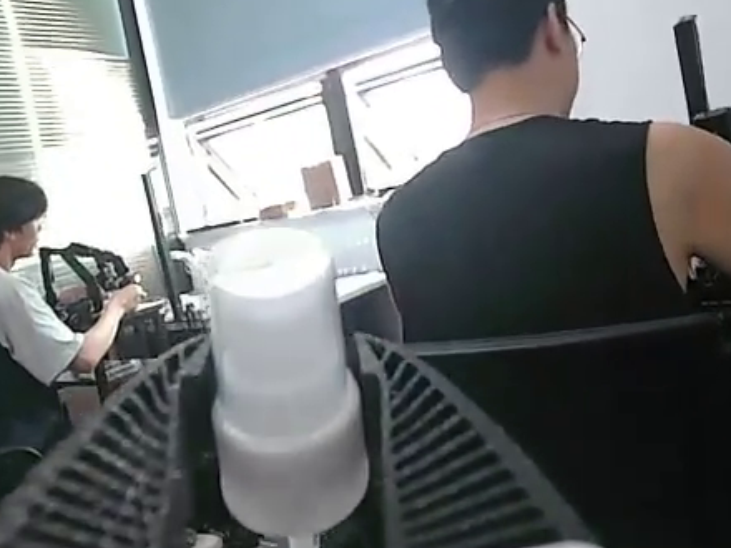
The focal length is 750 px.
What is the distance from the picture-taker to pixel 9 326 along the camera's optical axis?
1793mm

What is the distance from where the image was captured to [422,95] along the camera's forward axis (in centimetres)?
245.6

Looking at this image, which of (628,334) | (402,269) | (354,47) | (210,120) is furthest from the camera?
(210,120)

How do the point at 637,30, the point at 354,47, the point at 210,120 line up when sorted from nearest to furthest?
the point at 637,30, the point at 354,47, the point at 210,120

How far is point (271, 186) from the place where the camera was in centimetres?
296.0

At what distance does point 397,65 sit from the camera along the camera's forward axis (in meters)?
2.486

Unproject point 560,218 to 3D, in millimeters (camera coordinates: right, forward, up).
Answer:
(198, 775, 57)

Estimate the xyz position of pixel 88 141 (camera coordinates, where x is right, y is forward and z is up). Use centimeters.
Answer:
(-117.1, 312.2, 55.8)

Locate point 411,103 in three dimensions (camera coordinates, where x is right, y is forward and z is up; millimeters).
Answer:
(153, 2491, 568)

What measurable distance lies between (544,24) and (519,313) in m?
0.329

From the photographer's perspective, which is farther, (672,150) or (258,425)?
(672,150)

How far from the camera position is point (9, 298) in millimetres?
1795

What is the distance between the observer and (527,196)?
792mm

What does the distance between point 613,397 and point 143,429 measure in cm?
64.7

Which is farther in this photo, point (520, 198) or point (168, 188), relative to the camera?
point (168, 188)

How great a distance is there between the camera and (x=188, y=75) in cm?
307.5

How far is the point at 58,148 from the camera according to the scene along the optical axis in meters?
3.037

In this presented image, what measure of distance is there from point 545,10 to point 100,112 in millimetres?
2699

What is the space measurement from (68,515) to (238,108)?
2.978m

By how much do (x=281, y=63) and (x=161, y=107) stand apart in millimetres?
731

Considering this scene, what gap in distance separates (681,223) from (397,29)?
1851 millimetres

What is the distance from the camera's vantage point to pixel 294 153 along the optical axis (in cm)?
284.3

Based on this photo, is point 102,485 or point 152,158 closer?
point 102,485
